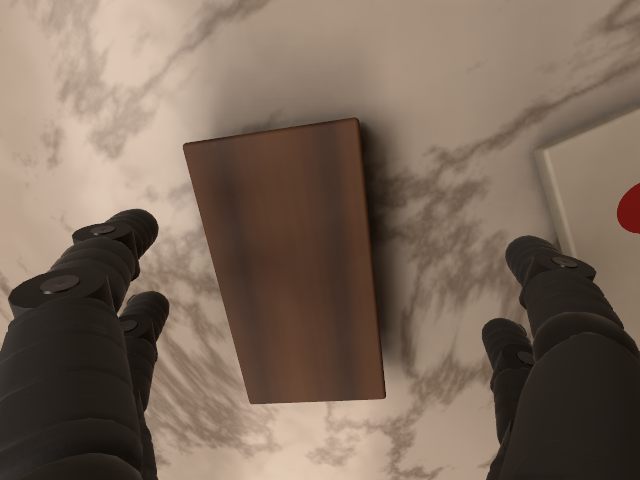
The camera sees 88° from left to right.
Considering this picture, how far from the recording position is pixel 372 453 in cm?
23.7

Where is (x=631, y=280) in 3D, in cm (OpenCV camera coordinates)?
(15.6, 2.0, 16.7)

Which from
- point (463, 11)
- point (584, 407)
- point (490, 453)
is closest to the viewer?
point (584, 407)

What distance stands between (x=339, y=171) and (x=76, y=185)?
0.154 m

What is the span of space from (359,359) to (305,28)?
16.6 cm

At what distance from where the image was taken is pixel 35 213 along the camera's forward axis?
7.81 inches

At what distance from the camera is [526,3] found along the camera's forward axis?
14.3 centimetres

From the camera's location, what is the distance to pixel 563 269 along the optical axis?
0.095 m

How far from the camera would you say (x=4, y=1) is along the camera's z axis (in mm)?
162

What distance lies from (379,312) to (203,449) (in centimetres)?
17.6

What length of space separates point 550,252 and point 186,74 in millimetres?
175

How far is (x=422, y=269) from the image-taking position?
188 millimetres

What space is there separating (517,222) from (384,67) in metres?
0.104

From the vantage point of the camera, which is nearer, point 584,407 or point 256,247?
point 584,407

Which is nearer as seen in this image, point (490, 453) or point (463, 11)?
point (463, 11)

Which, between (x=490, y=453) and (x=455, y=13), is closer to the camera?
(x=455, y=13)

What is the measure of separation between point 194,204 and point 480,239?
6.24 inches

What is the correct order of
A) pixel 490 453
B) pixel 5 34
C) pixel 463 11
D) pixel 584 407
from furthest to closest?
pixel 490 453
pixel 5 34
pixel 463 11
pixel 584 407

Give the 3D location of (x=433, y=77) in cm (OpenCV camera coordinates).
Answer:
(5.3, -7.6, 15.6)

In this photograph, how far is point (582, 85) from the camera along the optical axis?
15.1 centimetres

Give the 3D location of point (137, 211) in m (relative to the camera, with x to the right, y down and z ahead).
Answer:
(-0.067, -0.010, 0.122)

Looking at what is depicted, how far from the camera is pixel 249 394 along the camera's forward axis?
0.193 m

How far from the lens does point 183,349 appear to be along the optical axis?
22.2cm
